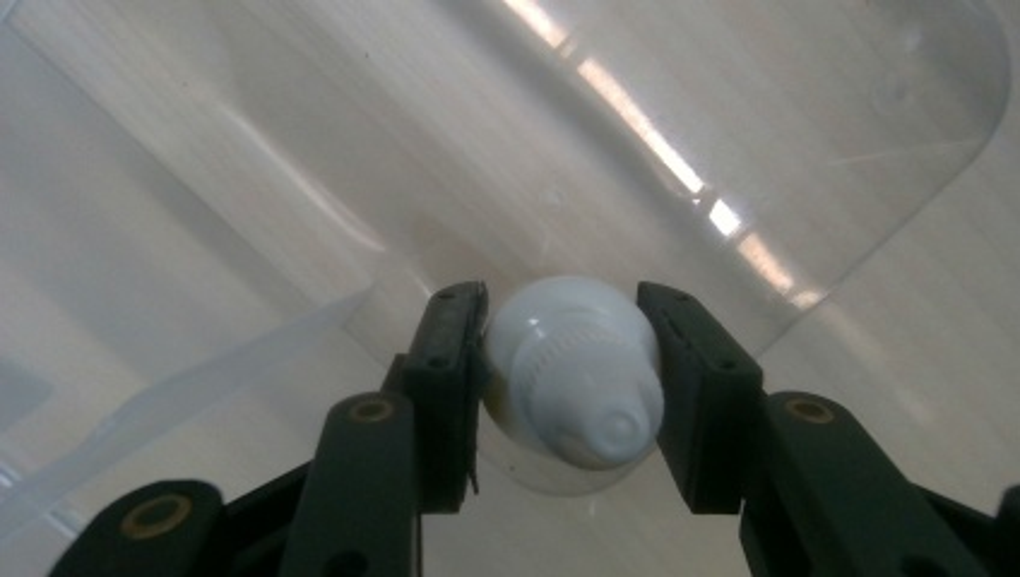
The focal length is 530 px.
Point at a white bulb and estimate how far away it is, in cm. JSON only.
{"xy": [576, 366], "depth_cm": 7.1}
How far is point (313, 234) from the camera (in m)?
0.147
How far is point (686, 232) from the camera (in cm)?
14.3
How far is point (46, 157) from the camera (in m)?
0.147
